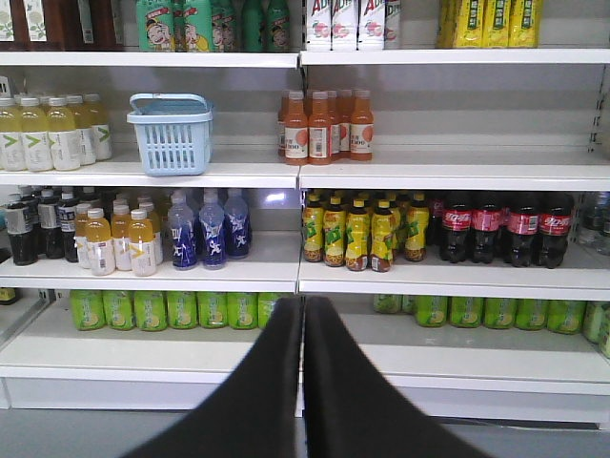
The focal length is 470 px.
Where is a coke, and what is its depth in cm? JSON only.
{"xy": [458, 207], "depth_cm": 133.8}
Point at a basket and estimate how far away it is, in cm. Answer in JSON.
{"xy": [172, 126], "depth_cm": 113.5}
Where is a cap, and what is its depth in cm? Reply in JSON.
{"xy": [96, 214], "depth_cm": 128.0}
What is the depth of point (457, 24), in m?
1.157
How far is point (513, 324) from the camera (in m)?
1.505
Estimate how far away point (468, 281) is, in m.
1.285
